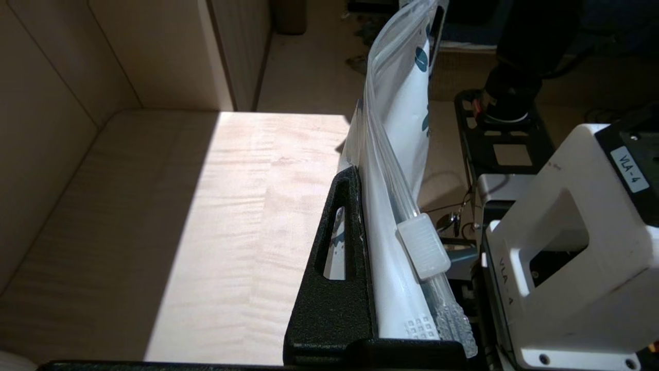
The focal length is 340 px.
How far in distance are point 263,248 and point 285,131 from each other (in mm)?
170

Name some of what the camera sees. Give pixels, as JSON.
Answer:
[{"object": "clear zip slider", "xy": [423, 247]}]

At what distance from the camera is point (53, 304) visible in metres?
0.31

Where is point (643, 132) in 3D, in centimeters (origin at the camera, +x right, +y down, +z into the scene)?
(24.9, -4.6, 26.4)

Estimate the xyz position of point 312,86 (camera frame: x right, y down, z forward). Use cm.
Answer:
(-8.7, -52.5, 170.5)

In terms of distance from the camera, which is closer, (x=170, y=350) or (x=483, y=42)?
(x=170, y=350)

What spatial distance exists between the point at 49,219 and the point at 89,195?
0.146 ft

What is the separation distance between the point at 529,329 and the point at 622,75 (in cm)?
184.0

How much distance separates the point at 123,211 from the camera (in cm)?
36.7

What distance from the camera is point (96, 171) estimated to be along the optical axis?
0.40 meters

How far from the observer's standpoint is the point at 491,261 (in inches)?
19.17

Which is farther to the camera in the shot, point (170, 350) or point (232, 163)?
point (232, 163)

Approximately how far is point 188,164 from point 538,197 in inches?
16.09

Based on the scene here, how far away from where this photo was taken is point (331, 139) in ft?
1.44

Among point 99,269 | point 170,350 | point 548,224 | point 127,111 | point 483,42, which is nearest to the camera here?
point 170,350

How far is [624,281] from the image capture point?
0.25m

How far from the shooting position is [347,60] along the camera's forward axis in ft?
6.05

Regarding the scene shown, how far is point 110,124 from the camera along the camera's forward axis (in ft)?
1.46
